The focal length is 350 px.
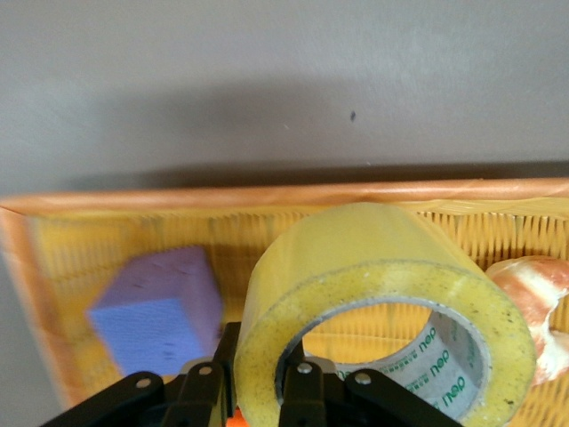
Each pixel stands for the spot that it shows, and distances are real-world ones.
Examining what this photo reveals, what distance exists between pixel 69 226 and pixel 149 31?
13.6cm

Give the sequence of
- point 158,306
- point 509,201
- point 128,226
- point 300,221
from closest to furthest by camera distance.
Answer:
point 300,221 < point 509,201 < point 158,306 < point 128,226

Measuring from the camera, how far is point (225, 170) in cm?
24.7

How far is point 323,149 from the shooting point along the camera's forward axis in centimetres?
23.8

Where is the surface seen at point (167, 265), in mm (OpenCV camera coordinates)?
(-83, 35, 239)

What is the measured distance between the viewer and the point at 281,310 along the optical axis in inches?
4.14

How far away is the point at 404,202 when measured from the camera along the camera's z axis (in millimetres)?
176

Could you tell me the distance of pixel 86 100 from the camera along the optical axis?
0.238m

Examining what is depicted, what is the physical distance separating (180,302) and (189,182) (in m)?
0.090

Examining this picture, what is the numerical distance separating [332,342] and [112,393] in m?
0.208

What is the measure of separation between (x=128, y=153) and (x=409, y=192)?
195 millimetres

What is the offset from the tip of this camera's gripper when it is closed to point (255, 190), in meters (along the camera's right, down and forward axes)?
(-0.005, -0.072, 0.013)

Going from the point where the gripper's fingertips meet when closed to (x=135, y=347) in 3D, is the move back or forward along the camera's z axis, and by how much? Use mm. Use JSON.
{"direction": "forward", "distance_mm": 53}

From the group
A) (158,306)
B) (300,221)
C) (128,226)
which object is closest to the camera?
(300,221)

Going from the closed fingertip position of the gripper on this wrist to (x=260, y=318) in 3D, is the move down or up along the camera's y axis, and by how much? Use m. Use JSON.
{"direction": "up", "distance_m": 0.028}

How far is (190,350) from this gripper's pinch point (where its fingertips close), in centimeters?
7.7

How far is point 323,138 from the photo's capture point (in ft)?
0.771

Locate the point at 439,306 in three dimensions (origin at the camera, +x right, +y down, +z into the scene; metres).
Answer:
(0.046, 0.027, 0.102)

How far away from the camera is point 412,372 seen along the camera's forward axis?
150mm

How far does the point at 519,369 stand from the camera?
109 mm

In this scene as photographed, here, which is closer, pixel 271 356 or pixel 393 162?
pixel 271 356

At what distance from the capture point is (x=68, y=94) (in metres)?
0.238

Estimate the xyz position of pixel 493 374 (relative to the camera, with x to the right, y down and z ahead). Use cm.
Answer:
(6.7, 5.2, 11.1)

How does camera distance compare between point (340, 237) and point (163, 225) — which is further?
point (163, 225)

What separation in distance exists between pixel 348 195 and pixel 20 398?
0.379m

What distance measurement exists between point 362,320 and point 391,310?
2.4cm

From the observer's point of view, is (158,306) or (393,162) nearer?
(158,306)
